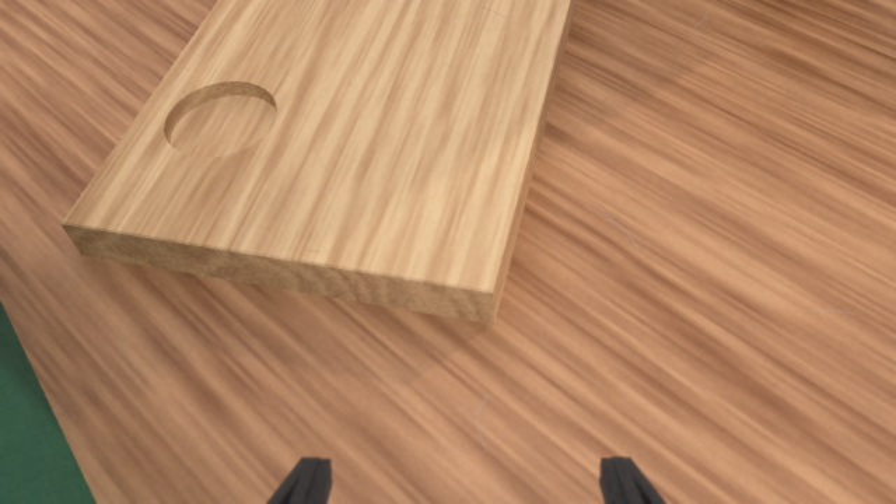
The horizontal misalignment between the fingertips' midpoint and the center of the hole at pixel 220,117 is 6.1 inches.
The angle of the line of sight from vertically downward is 39 degrees.
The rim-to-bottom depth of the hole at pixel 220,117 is 0.2 inches.
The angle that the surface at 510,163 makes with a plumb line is 90 degrees.
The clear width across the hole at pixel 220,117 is 1.4 inches.
